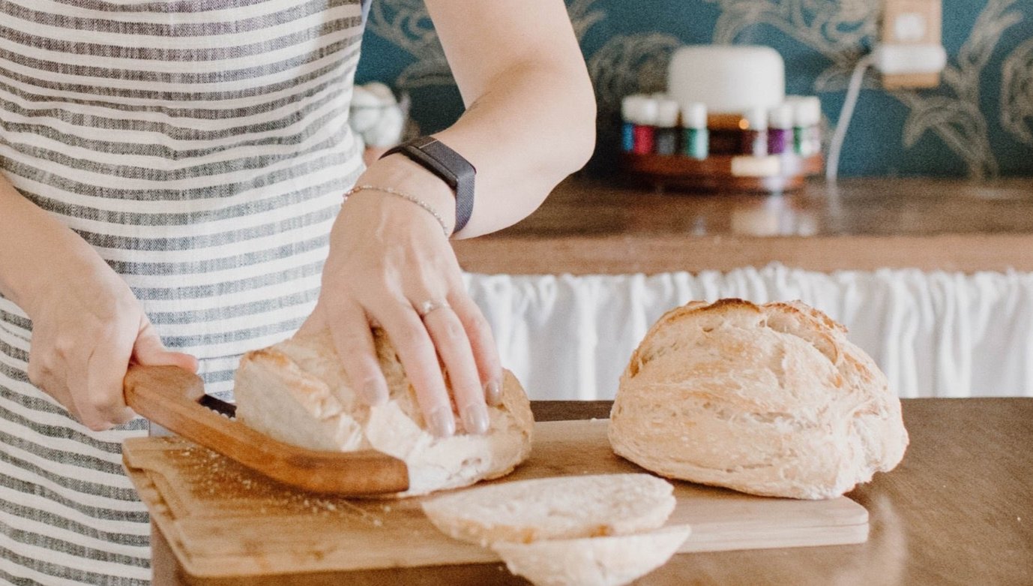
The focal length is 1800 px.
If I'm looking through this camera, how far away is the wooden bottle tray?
7.5 ft.
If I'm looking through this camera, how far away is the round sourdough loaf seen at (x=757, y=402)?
4.0 ft.
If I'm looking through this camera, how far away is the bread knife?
3.9 ft.
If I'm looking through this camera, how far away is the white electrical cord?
8.2 ft.
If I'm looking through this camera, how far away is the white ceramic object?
7.5 ft.
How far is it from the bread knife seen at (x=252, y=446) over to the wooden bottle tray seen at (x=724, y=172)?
3.9 ft.
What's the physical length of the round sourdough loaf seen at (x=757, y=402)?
0.6 ft.
